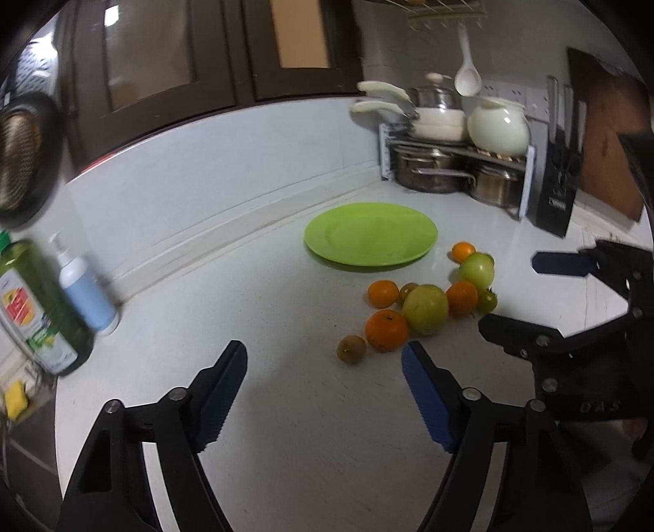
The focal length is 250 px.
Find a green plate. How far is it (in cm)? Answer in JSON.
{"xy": [352, 233], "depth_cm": 42.9}
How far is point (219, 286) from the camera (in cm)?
36.2
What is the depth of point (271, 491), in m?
0.139
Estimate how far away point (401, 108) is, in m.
0.538
